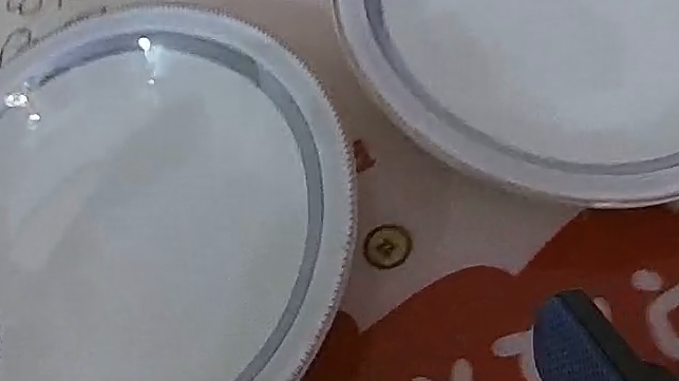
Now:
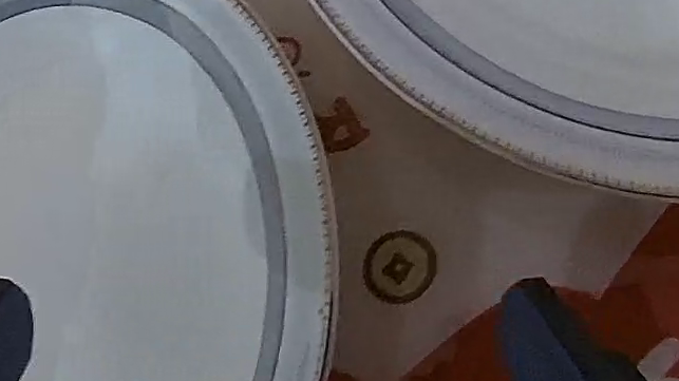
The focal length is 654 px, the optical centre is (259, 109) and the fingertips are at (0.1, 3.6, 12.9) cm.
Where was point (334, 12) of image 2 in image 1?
[367, 76]
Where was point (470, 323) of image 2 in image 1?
[430, 285]
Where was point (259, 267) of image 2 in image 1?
[298, 242]
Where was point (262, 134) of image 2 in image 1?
[315, 154]
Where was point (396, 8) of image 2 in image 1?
[404, 77]
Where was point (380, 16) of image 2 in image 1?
[393, 81]
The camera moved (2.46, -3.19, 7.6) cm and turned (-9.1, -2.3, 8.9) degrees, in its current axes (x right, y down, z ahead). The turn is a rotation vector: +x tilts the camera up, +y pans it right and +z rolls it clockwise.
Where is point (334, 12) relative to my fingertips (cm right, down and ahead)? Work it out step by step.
Match in image 1: (367, 76)
Lens distortion: small
Without the rotation = (367, 76) rotated by (9.1, 2.3, -8.9) degrees = (382, -49)
Parallax in y = -49 - 12 = -61 px
Pixels from centre = -49 - 109 = -158 px
Depth = (focal length · move down - pixels from centre · move ahead) / parallax = (654 · (-3.19) - (-158) · 7.6) / (-61) = (-2086.26 - (-1200.8)) / (-61) = -885.46 / (-61) = 14.5 cm
Right of the camera = (x - centre x) · depth / focal length = (334 - 259) · 14.5 / 654 = 1.7 cm
Down from the camera = (y - centre y) · depth / focal length = (12 - 109) · 14.5 / 654 = -2.2 cm
From the fingertips = (right, down, depth) - fingertips = (1.7, -2.2, 14.5) - (0.1, 3.6, 12.9) = (1.6, -5.8, 1.6) cm
Between the fingers? no
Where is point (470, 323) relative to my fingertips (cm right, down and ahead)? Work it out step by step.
Match in image 1: (430, 285)
Lens distortion: significant, but it mostly cancels in the depth
Without the rotation = (430, 285) rotated by (9.1, 2.3, -8.9) degrees = (470, 149)
Parallax in y = 149 - 323 = -174 px
Pixels from centre = 149 - 109 = 40 px
Depth = (focal length · move down - pixels from centre · move ahead) / parallax = (654 · (-3.19) - 40 · 7.6) / (-174) = (-2086.26 - 304) / (-174) = -2390.26 / (-174) = 13.7 cm
Right of the camera ≈ 4.8 cm
Down from the camera ≈ 4.9 cm
From the fingertips = (right, down, depth) - fingertips = (4.8, 4.9, 13.7) - (0.1, 3.6, 12.9) = (4.7, 1.3, 0.8) cm
Between the fingers? maybe
